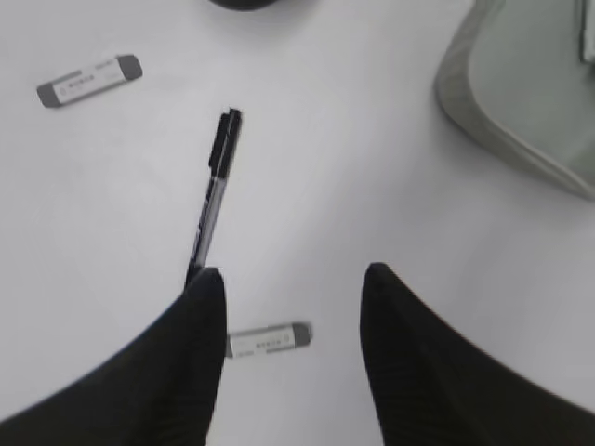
Along the approach axis only, how far from the fingertips to the black marker pen at x=212, y=196, in mm? No need to be exact. Format: JSON
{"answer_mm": 184}

Measure the sideways offset of the black marker pen at x=212, y=196 from the jaws. Measure in mm. No need to be exact. Format: JSON Use signs: + is right.
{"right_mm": -52}

